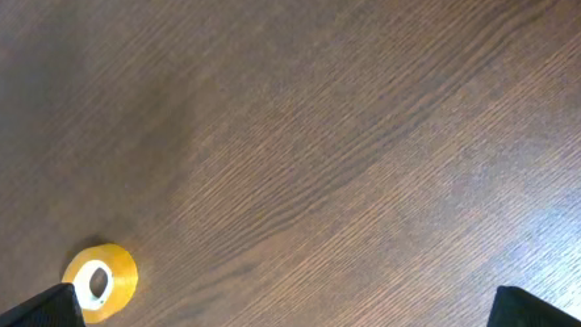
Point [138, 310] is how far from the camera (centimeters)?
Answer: It's about 33.5 centimeters away.
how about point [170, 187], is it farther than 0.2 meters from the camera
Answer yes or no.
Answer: Yes.
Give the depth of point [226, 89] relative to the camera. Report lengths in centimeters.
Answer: About 32.6 centimeters from the camera.
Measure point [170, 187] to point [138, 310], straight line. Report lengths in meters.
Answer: Around 0.099 meters, point to point.
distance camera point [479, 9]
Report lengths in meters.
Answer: I'd say 0.295 meters.
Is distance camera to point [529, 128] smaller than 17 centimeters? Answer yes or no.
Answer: No.
